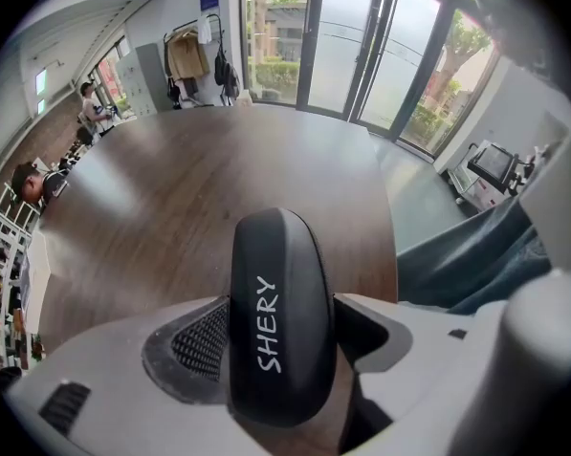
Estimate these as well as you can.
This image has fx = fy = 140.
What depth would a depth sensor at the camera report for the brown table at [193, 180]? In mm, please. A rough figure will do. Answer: 189 millimetres
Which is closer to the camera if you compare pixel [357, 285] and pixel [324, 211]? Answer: pixel [357, 285]
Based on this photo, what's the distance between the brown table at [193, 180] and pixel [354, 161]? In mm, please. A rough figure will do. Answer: 281 millimetres
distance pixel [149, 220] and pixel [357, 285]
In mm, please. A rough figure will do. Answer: 271 millimetres
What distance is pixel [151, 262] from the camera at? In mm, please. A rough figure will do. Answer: 127 millimetres
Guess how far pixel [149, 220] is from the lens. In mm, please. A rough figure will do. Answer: 151 millimetres
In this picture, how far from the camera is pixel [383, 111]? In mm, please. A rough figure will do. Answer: 1576 millimetres
